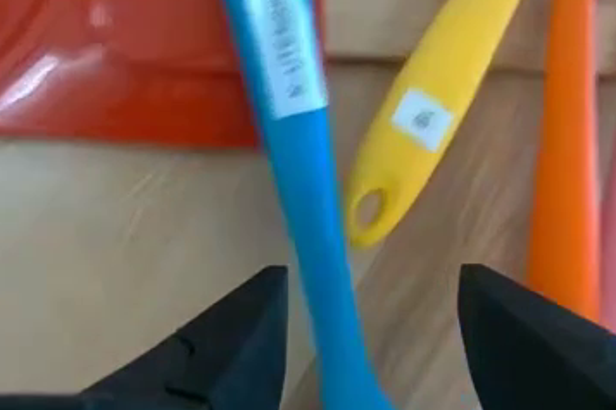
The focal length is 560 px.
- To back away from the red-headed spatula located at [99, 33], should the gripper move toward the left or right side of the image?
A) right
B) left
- A)
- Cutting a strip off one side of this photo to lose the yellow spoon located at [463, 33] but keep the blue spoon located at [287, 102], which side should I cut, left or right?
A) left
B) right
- B)
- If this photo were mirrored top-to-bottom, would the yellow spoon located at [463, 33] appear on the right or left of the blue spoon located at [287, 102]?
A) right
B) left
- A)
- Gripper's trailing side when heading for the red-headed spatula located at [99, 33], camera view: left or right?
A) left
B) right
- B)
